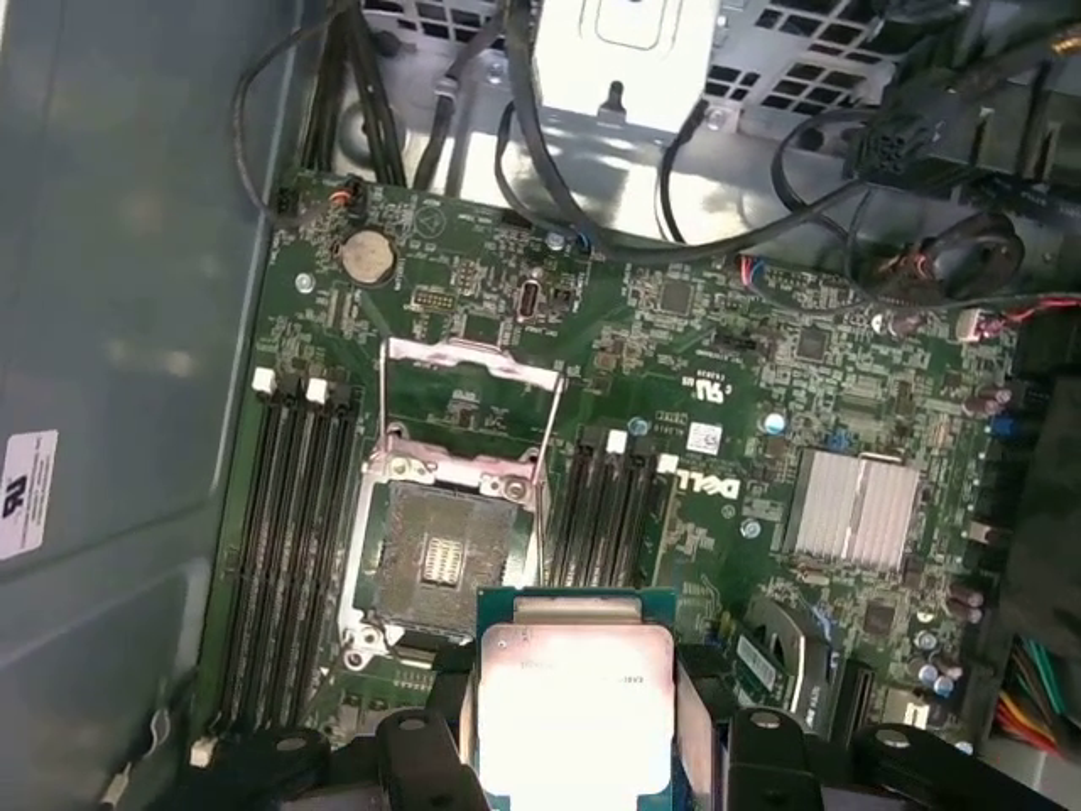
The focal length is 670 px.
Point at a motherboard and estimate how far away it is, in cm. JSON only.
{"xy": [727, 338], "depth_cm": 26.5}
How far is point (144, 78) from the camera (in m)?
0.171
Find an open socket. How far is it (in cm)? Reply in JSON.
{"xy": [443, 549], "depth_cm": 26.9}
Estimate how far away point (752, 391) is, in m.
0.272
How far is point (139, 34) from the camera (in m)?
0.165
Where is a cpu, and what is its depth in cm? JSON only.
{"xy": [575, 702], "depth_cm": 14.2}
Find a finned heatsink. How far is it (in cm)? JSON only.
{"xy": [858, 507], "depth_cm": 26.5}
